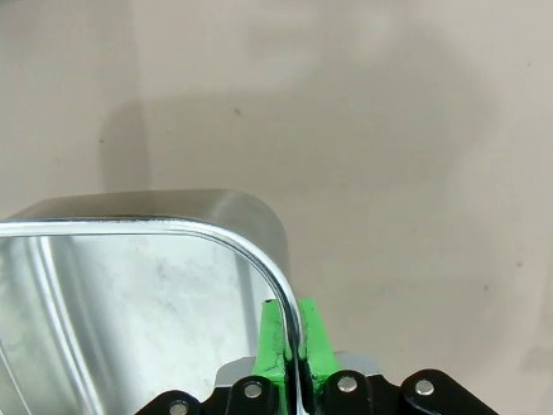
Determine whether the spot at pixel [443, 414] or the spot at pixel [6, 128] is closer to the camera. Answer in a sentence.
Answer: I'd say the spot at pixel [443, 414].
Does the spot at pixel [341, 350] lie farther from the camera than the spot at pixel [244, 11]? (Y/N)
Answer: Y
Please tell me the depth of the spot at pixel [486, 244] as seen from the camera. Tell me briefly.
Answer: Looks like 249 millimetres.
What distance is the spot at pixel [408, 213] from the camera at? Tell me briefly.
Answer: Roughly 250 millimetres from the viewpoint.
